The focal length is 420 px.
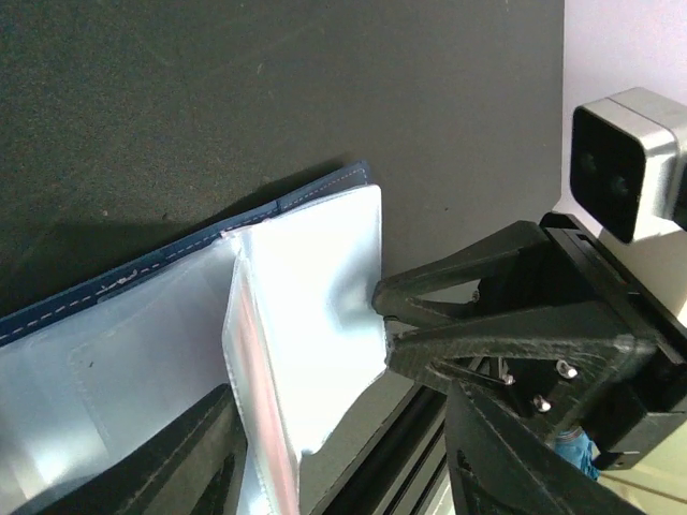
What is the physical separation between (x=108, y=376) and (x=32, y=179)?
0.049 meters

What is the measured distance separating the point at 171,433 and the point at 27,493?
0.171 feet

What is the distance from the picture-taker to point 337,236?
172mm

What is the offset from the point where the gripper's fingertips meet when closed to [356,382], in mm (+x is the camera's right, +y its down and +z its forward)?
(5, 25, 105)

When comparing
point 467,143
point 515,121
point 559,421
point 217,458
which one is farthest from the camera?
point 515,121

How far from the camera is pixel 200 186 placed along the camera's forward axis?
0.417ft

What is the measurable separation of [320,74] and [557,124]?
48.4cm

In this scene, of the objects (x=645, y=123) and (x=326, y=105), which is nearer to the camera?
(x=645, y=123)

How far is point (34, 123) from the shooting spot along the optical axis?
0.092 metres

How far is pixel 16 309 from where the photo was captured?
0.092 meters

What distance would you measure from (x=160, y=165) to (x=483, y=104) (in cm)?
27.0

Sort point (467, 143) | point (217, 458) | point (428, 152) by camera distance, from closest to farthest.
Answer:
point (217, 458), point (428, 152), point (467, 143)

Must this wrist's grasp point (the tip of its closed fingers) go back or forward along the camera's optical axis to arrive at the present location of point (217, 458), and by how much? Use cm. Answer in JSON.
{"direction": "back", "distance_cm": 1.8}

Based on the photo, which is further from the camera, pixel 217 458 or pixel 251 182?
pixel 251 182

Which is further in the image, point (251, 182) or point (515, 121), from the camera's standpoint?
point (515, 121)

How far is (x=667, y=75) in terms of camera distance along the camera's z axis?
21.48 inches

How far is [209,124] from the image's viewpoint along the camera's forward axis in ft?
0.420

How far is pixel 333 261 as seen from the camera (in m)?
0.172

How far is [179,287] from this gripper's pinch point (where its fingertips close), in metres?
0.058

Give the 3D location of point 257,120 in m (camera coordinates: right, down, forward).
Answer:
(-0.030, -0.047, 0.143)

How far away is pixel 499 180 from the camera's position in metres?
0.366

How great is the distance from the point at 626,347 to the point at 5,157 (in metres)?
0.179

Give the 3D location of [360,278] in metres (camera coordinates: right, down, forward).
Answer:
(0.007, 0.008, 0.189)

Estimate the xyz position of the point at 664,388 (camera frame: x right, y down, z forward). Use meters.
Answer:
(0.110, 0.044, 0.143)

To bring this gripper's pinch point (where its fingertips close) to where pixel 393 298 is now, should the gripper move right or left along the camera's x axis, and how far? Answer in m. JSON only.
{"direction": "right", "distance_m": 0.021}

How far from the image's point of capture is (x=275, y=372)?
152 millimetres
